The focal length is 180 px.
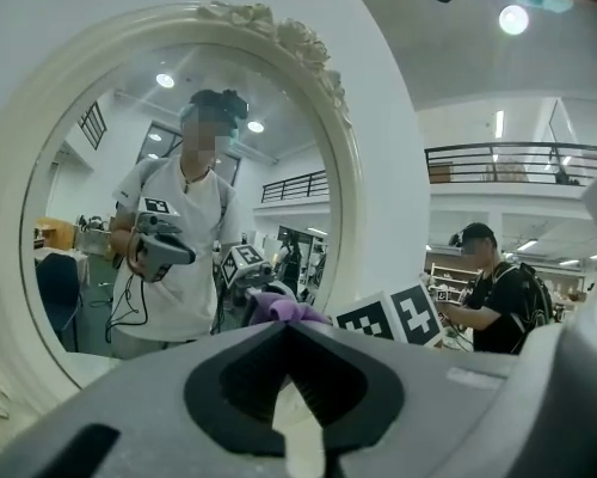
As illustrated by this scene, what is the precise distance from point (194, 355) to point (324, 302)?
319 millimetres

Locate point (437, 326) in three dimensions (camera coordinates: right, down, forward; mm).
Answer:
(133, 83, 142)

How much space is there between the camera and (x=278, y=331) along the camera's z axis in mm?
94

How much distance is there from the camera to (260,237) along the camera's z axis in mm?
6749

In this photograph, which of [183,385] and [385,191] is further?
[385,191]

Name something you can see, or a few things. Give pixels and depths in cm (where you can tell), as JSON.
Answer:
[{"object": "mirror", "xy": [133, 171]}, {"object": "cloth", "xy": [285, 308], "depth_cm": 25.2}]

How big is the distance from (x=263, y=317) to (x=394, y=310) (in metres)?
0.19

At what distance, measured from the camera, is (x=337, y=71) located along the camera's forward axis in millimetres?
244

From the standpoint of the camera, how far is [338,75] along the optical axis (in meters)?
0.25

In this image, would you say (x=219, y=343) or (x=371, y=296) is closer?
(x=219, y=343)

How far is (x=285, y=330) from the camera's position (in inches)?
3.86

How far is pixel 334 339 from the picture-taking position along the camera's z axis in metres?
0.08

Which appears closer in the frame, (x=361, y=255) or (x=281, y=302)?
(x=281, y=302)

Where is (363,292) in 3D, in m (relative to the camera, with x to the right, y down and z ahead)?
(0.157, 0.127, 0.419)

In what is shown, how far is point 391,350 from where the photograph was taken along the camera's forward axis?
71mm

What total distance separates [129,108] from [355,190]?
6743 millimetres

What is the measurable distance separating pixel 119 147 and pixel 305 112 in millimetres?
6162

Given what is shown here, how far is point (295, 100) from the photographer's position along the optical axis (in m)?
0.28
